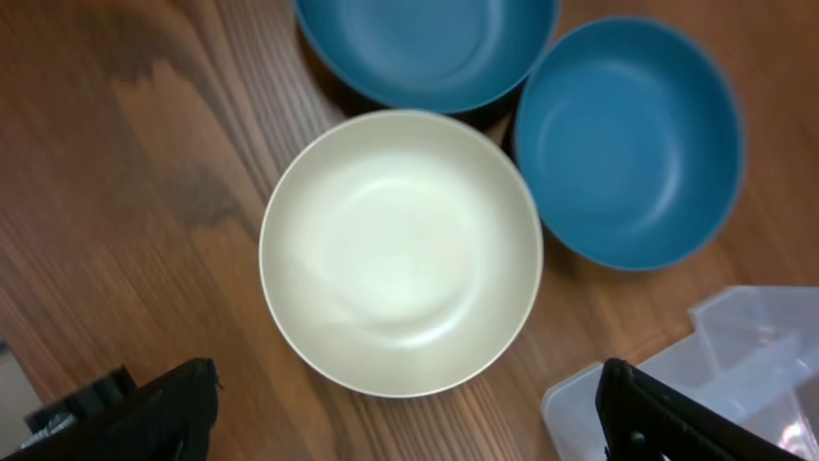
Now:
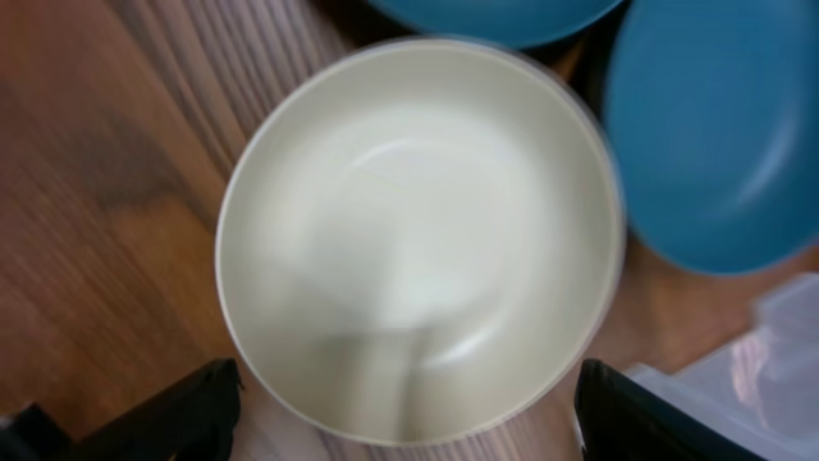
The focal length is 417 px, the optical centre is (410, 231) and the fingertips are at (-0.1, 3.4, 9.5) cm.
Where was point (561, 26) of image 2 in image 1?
[479, 99]
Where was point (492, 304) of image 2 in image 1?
[459, 299]
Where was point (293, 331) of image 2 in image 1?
[312, 313]
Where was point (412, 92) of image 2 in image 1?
[387, 146]
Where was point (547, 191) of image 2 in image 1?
[488, 214]
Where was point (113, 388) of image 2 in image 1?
[177, 357]
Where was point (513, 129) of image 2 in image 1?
[458, 170]
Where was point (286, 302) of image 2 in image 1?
[310, 295]
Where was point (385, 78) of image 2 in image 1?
[368, 136]
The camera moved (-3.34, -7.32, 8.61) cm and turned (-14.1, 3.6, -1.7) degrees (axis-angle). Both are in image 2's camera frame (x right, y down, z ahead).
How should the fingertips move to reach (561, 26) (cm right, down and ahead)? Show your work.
In image 1: (479, 99)
Lens distortion: small
With the camera's turn undone = (479, 99) rotated by (14.1, -3.6, 1.7) degrees = (465, -22)
Disparity in x = 465 - 561 = -96 px
Pixels from centre = 465 - 410 = 55 px
Depth = (focal length × move right - pixels from centre × move ahead) / disparity = (417 × (-3.34) - 55 × 8.61) / (-96) = (-1392.78 - 473.55) / (-96) = -1866.33 / (-96) = 19.4 cm
Right of the camera ≈ 7.1 cm
Down from the camera ≈ -9.7 cm
Offset = (right, down, depth) - fingertips = (7.1, -9.7, 19.4) - (-0.1, 3.4, 9.5) = (7.2, -13.1, 9.9) cm
Between the fingers? no
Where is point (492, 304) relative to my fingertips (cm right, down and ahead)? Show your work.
In image 1: (459, 299)
Lens distortion: small
With the camera's turn undone = (459, 299) rotated by (14.1, -3.6, 1.7) degrees = (432, 197)
Disparity in y = 197 - 304 = -107 px
Pixels from centre = 197 - 231 = -34 px
Depth = (focal length × move down - pixels from centre × move ahead) / disparity = (417 × (-7.32) - (-34) × 8.61) / (-107) = (-3052.44 - (-292.74)) / (-107) = -2759.7 / (-107) = 25.8 cm
Right of the camera = (x - centre x) × depth / focal length = (492 - 410) × 25.8 / 417 = 5.1 cm
Down from the camera = (y - centre y) × depth / focal length = (304 - 231) × 25.8 / 417 = 4.5 cm
Offset = (right, down, depth) - fingertips = (5.1, 4.5, 25.8) - (-0.1, 3.4, 9.5) = (5.2, 1.1, 16.3) cm
Between the fingers? no
